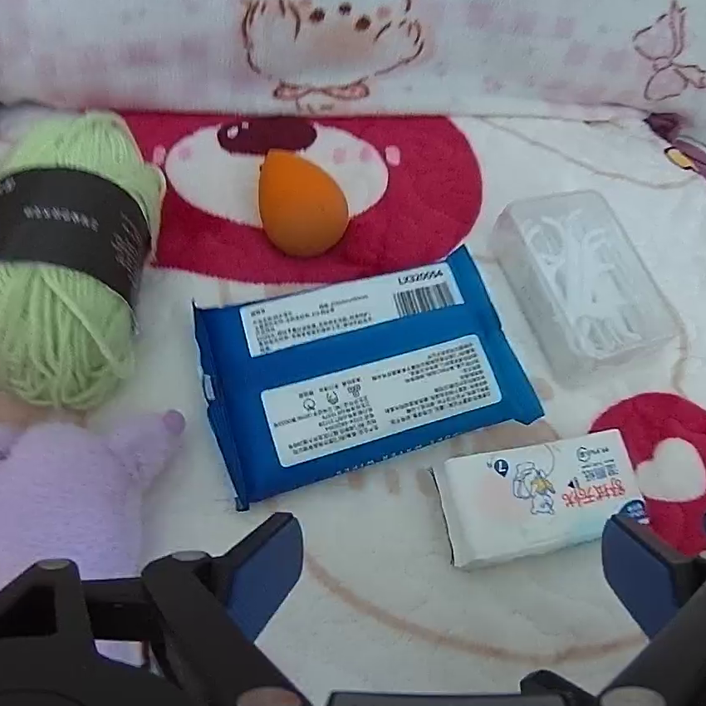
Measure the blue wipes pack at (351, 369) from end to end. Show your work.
Actual size ≈ 12.3 cm
Opposite edges: (207, 413), (500, 325)
Apparent size = sqrt((500 - 207)^2 + (413 - 325)^2) = 306 px
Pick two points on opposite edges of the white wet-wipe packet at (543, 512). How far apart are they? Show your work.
Actual size ≈ 4.2 cm
Opposite edges: (530, 446), (552, 550)
Apparent size = sqrt((552 - 530)^2 + (550 - 446)^2) = 106 px
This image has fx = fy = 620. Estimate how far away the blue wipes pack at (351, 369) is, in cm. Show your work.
Distance = focal length * actual size / apparent size = 620 * 12.3 / 306 = 24.9 cm
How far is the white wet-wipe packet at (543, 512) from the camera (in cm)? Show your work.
Distance = focal length * actual size / apparent size = 620 * 4.2 / 106 = 24.6 cm
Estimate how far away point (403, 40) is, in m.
0.294
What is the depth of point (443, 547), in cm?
23.1
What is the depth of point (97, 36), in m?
0.232
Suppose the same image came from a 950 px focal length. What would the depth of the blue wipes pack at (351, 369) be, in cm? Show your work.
Distance = focal length * actual size / apparent size = 950 * 12.3 / 306 = 38.2 cm
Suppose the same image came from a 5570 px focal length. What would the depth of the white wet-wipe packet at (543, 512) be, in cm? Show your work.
Distance = focal length * actual size / apparent size = 5570 * 4.2 / 106 = 220.7 cm
